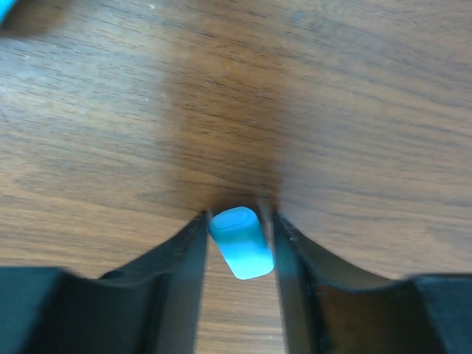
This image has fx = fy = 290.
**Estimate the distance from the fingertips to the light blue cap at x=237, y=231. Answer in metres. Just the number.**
0.015

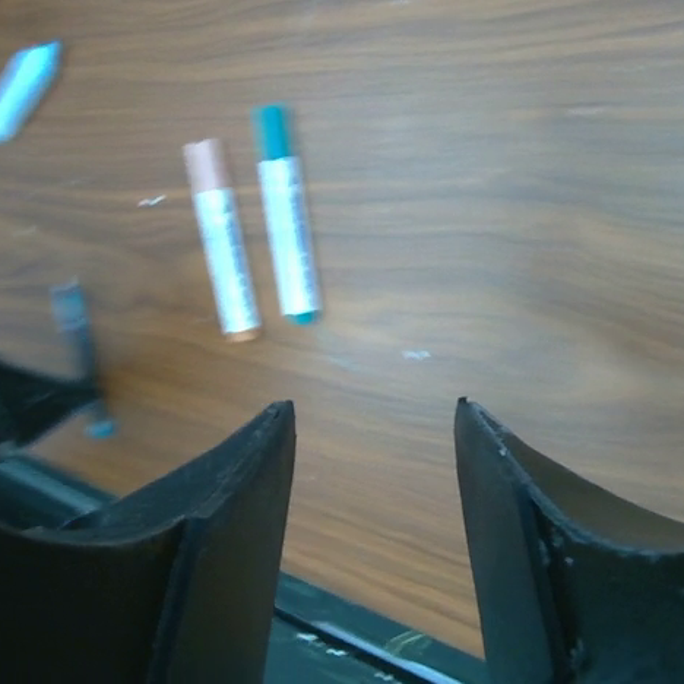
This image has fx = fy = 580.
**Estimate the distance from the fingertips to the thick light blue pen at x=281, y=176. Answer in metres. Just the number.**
0.207

